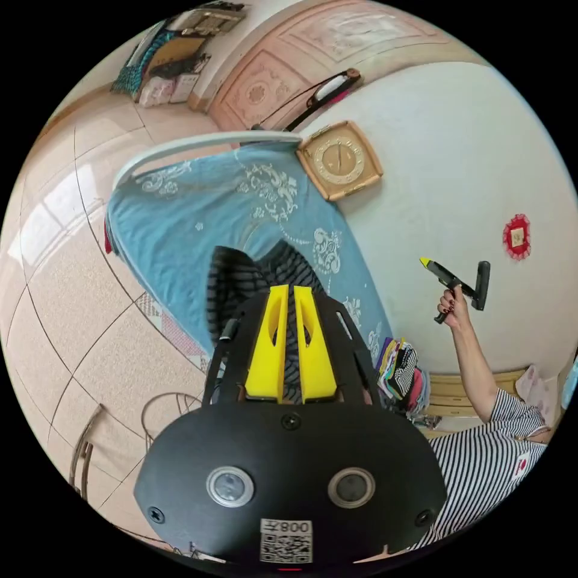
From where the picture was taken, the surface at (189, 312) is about 461mm away.
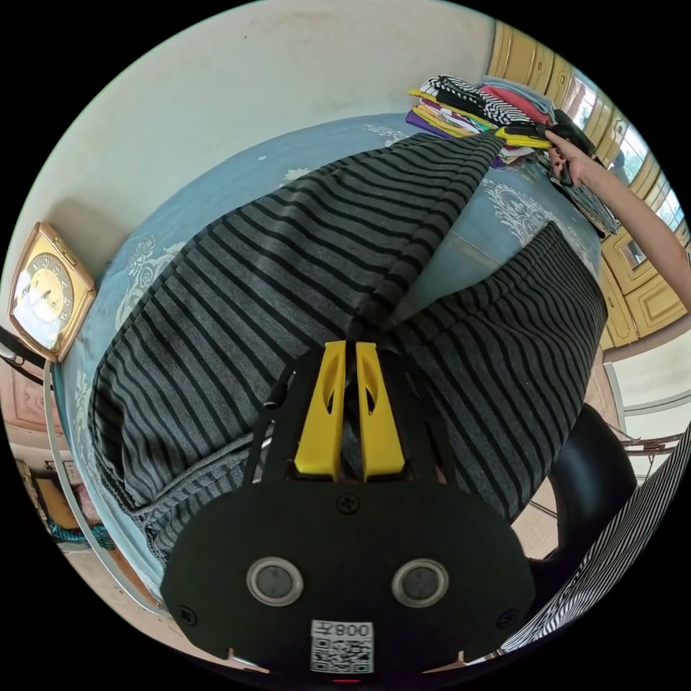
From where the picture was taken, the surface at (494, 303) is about 269mm away.
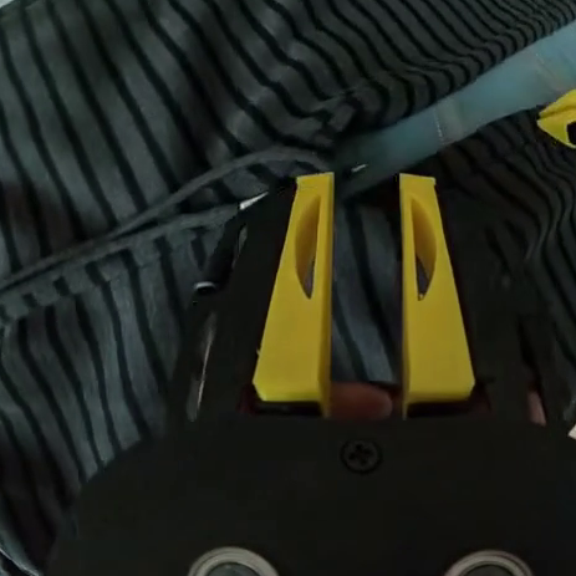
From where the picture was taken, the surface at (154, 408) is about 263mm away.
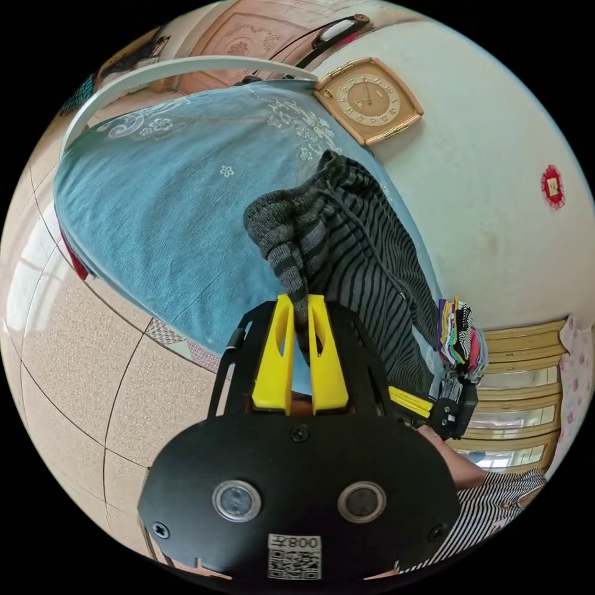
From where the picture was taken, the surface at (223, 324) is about 221mm away.
